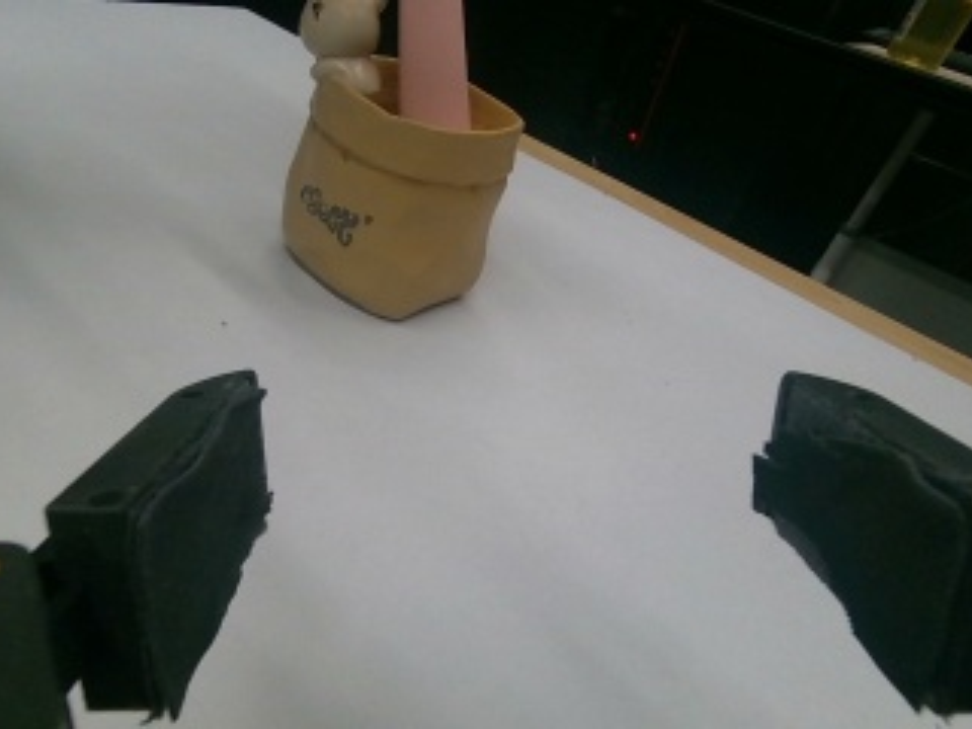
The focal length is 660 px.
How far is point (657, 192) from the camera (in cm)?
179.5
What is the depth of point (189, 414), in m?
0.082
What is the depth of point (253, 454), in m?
0.091
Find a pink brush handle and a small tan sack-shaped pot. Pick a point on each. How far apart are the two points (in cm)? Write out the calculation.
Pink brush handle: at (432, 53), depth ≈ 23.5 cm
Small tan sack-shaped pot: at (393, 189), depth ≈ 22.6 cm
Offset across the image ≈ 5.3 cm
Depth offset = 23.5 − 22.6 = 0.9 cm
Straight-line distance = √(offset across the image² + depth offset²) = √(5.3² + 0.9²) = 5.4 cm
